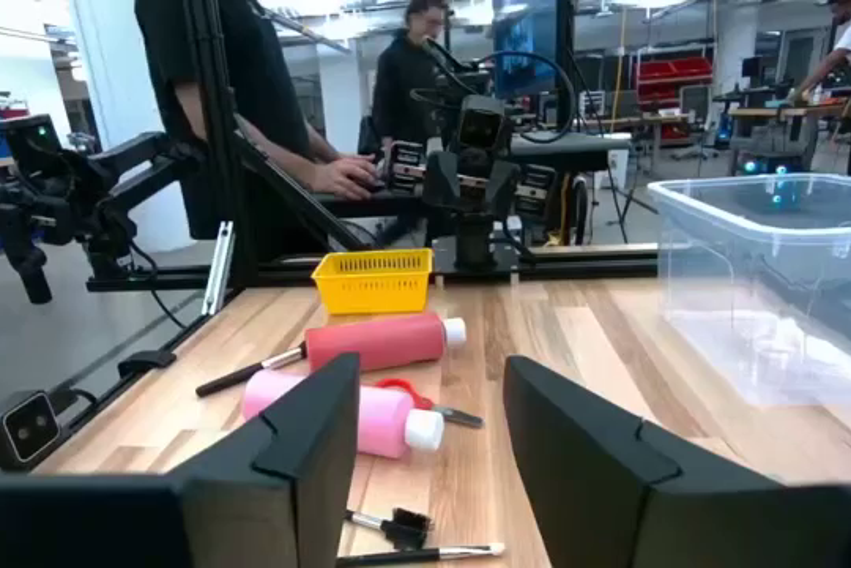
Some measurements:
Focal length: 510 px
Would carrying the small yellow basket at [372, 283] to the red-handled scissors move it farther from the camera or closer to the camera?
Closer
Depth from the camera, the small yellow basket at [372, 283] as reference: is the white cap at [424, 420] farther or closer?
Closer
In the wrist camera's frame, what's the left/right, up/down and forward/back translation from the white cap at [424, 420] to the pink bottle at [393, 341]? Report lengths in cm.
Left 2.2 centimetres; up 4.5 centimetres; forward 12.8 centimetres
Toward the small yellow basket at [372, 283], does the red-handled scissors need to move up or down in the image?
Up
